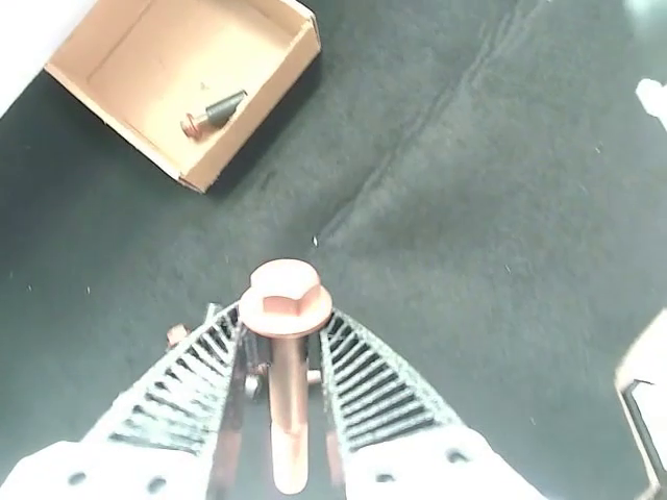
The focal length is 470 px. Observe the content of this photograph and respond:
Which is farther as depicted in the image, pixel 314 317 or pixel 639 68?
pixel 639 68

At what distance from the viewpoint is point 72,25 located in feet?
1.227

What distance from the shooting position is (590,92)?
0.345 metres

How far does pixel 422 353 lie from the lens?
0.328m

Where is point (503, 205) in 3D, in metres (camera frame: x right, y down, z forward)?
(0.129, -0.028, 0.340)

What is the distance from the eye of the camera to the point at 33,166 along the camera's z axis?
1.291ft

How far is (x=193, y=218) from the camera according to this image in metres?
0.369

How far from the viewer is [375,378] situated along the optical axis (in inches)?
3.90

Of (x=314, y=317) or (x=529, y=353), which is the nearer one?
(x=314, y=317)

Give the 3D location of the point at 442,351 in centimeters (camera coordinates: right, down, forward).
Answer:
(8.2, 7.3, 32.7)

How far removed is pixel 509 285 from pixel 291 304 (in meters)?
0.256

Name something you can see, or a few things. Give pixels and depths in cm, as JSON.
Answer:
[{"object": "counter", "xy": [500, 208], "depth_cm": 34.0}, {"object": "bolt", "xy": [285, 300], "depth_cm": 11.3}]

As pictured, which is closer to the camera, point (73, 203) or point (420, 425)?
point (420, 425)

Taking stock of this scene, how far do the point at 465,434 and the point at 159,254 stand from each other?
32.2 centimetres

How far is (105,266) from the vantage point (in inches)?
14.48

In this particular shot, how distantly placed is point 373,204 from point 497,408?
0.537 feet

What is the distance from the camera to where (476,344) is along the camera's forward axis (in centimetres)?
32.5

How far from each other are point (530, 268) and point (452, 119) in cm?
12.4
